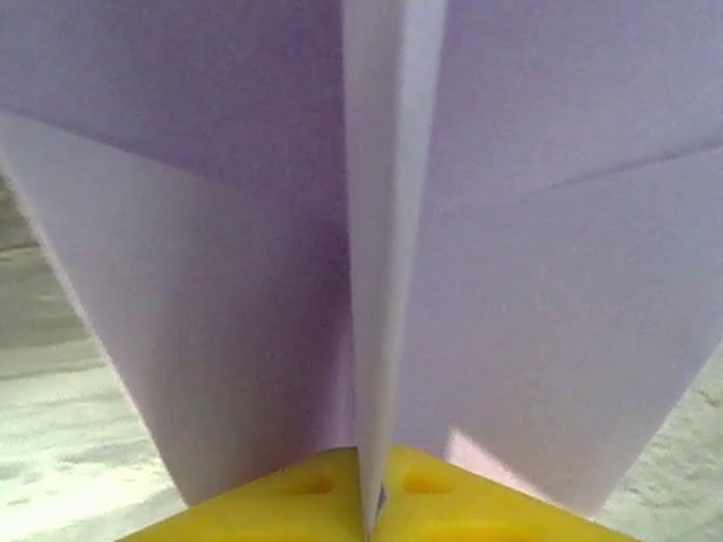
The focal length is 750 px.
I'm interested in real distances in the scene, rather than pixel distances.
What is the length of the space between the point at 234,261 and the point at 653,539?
156 mm

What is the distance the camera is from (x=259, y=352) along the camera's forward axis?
108 mm

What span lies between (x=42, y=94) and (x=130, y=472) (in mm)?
67

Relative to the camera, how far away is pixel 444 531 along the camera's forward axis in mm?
73

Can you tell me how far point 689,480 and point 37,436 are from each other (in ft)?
0.552

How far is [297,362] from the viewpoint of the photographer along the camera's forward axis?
109 millimetres

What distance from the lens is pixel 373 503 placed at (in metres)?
0.073

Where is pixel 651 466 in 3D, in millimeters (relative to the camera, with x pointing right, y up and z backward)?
(76, -51, -200)

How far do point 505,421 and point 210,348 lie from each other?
0.045 metres

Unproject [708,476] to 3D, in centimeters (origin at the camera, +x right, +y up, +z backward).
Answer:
(9.6, -5.7, -21.2)

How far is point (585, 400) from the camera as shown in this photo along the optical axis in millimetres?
117

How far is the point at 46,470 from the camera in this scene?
12.6 cm

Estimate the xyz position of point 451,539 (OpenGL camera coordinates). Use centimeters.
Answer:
(0.9, -2.5, -7.3)

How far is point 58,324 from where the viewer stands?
12.2 cm

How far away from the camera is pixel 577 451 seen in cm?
11.9

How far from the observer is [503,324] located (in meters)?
0.113
